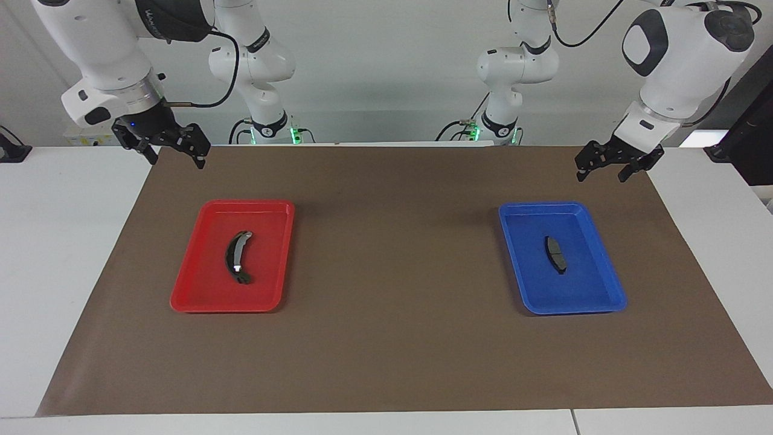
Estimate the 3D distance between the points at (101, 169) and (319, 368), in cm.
94.5
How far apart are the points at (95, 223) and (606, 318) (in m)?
1.383
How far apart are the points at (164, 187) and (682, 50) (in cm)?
125.4
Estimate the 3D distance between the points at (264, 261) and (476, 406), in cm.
61.9
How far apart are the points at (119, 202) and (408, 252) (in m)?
0.853
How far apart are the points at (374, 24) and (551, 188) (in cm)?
99.2
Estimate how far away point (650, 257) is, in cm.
101.9
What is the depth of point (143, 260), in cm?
97.5
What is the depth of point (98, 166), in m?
1.165
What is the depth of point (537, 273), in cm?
97.4
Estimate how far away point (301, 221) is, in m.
1.058
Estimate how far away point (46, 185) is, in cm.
111.5
